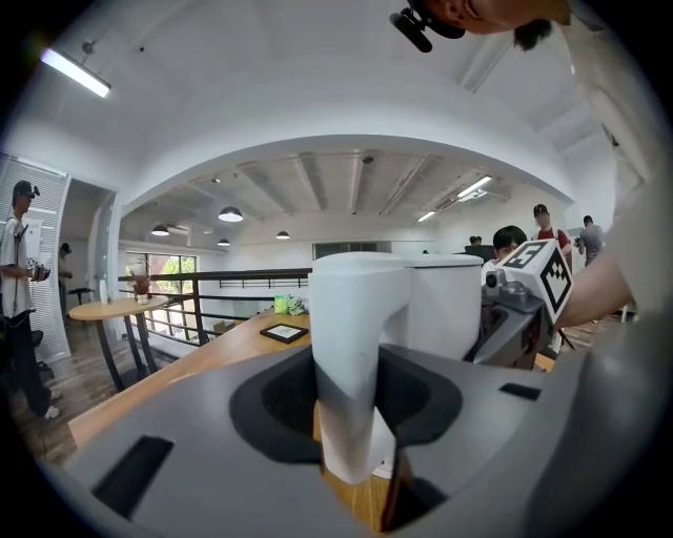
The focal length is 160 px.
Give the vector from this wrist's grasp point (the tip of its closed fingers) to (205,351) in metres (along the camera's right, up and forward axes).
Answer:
(-0.432, -0.212, 0.273)

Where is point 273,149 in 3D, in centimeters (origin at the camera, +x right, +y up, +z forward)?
(-62.9, 115.7, 126.9)

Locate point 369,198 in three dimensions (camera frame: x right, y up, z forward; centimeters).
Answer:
(112.4, 256.7, 544.3)

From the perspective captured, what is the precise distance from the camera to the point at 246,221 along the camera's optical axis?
668.8 centimetres

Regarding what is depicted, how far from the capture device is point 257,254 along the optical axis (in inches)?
267.27

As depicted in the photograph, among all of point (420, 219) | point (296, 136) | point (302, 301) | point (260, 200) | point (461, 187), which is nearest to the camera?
point (302, 301)

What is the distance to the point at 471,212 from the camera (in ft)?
14.143

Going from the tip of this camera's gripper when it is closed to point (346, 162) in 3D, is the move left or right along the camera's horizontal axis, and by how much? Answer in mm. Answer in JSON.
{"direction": "right", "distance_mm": 192}

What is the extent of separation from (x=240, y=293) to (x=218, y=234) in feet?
9.631

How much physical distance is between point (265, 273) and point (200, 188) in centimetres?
457.2

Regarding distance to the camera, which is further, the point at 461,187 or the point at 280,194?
the point at 280,194

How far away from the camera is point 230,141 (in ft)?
3.898

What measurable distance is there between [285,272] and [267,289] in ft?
20.207

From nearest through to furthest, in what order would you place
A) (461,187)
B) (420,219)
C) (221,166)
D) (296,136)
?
(296,136)
(221,166)
(461,187)
(420,219)

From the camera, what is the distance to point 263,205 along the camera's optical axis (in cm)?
549.5

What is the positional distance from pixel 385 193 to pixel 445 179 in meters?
2.010

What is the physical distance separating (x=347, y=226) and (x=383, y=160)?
3.461 m

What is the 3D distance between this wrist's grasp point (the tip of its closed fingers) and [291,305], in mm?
759

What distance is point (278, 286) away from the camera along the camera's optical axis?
261.32 inches

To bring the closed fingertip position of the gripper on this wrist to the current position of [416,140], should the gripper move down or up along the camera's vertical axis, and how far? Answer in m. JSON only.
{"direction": "up", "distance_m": 1.252}

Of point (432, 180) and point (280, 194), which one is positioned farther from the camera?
point (280, 194)

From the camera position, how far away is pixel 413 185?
13.955 feet

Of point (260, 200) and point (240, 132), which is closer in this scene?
point (240, 132)

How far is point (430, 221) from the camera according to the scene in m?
6.406

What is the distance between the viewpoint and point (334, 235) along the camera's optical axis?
6643 millimetres

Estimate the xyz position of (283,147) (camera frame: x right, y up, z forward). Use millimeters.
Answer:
(-530, 1161, 1261)

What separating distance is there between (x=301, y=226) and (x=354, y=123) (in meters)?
5.833
